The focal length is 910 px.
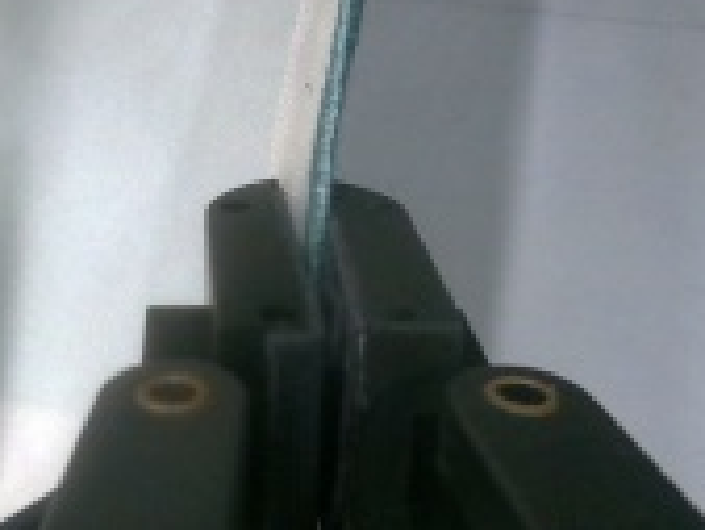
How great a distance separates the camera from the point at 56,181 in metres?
0.17

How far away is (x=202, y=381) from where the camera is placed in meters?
0.08

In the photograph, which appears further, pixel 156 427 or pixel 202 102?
pixel 202 102

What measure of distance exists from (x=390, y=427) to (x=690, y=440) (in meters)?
0.11

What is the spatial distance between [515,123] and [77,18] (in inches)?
3.78

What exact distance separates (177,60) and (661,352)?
11.1cm

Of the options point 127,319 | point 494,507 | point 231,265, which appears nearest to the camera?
point 494,507

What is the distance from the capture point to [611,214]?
0.639ft

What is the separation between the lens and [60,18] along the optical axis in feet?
0.62

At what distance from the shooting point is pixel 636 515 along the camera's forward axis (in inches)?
2.64

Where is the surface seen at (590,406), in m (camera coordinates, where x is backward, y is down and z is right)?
(-0.082, 0.013, 0.020)

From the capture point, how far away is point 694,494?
16.9cm

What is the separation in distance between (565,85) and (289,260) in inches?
4.98

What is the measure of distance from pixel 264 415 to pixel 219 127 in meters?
0.10

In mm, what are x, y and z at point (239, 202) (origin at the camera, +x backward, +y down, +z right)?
(-117, -8, -15)

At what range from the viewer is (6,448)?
0.15 metres

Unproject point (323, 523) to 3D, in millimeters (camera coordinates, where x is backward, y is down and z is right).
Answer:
(-91, 26, -3)

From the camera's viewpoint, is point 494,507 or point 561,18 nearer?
point 494,507

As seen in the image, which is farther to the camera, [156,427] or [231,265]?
[231,265]

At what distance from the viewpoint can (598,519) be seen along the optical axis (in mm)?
66

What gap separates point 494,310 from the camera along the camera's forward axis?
185 millimetres

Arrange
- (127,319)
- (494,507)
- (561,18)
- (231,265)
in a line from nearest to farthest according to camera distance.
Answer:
(494,507)
(231,265)
(127,319)
(561,18)
